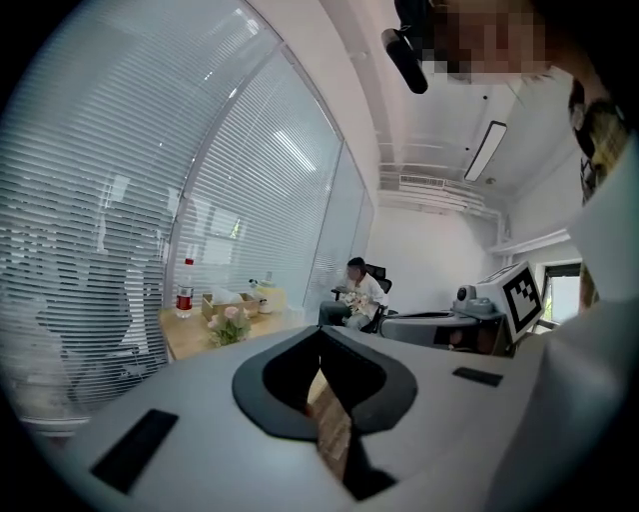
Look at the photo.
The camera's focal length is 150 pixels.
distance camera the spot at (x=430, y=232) 8.9 feet
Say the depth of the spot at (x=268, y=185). 2.6 feet
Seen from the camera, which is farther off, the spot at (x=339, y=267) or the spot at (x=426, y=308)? The spot at (x=426, y=308)
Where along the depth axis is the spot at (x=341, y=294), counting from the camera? 5.6 feet
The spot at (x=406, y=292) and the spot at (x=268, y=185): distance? 9.9 feet
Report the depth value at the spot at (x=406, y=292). 8.9 feet
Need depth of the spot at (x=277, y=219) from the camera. 3.0 feet
